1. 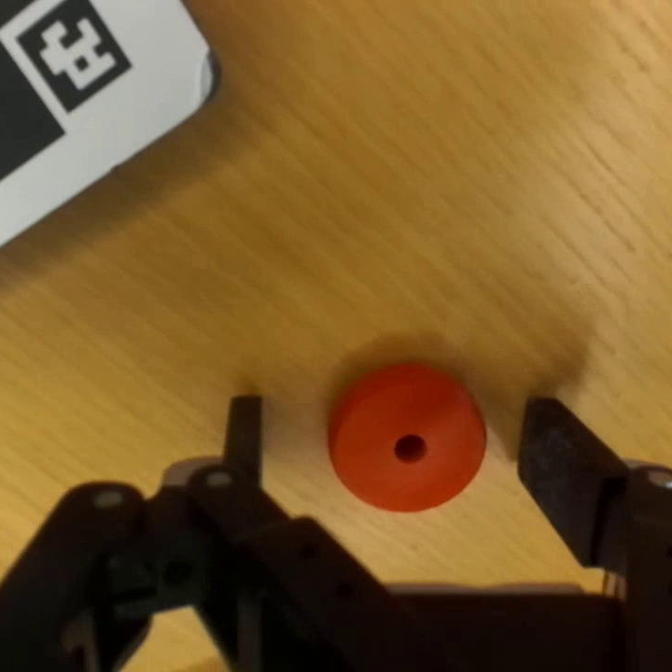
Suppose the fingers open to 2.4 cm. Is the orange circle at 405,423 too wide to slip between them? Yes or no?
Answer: Yes
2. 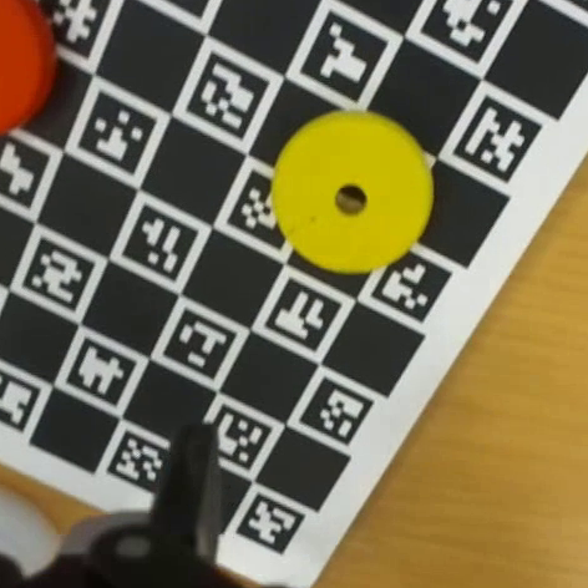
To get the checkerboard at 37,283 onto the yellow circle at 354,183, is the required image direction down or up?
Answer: Up
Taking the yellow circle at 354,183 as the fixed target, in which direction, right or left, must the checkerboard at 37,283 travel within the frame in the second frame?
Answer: Right
